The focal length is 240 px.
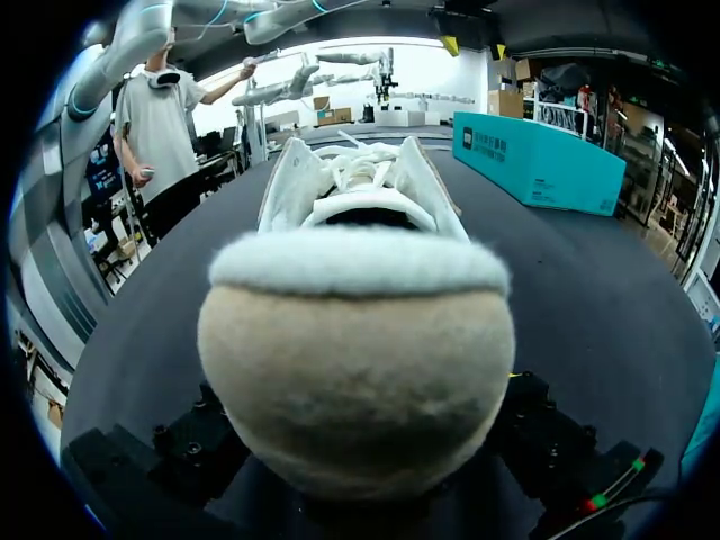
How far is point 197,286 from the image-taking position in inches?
7.92

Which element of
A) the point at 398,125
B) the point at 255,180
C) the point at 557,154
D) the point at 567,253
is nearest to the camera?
the point at 567,253

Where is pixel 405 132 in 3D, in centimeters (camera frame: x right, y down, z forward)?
(18.0, -87.7, 123.0)

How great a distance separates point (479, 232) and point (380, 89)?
169.8 centimetres

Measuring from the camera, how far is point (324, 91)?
9.919ft

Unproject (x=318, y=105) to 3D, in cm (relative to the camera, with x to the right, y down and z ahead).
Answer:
(-97.9, -297.0, 320.8)

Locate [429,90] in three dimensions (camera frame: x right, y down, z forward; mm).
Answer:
(859, -3001, 2856)

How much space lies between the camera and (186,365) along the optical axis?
0.423ft

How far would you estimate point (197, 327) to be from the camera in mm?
158

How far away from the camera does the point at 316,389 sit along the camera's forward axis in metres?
0.040

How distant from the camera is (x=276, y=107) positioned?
10.269 feet

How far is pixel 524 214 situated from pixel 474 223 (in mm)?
108

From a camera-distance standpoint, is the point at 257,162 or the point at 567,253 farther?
the point at 257,162

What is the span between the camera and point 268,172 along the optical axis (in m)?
0.576

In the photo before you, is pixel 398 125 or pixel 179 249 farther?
pixel 398 125

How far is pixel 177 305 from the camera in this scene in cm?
17.9

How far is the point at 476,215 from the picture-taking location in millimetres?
286

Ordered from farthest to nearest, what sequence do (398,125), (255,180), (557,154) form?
1. (398,125)
2. (255,180)
3. (557,154)

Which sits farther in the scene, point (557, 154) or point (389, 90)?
point (389, 90)

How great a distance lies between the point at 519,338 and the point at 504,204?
0.849 feet

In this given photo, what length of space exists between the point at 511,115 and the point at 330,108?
2.964m

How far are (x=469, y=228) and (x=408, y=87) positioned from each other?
3.950 metres

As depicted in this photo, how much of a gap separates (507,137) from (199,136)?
4.118m
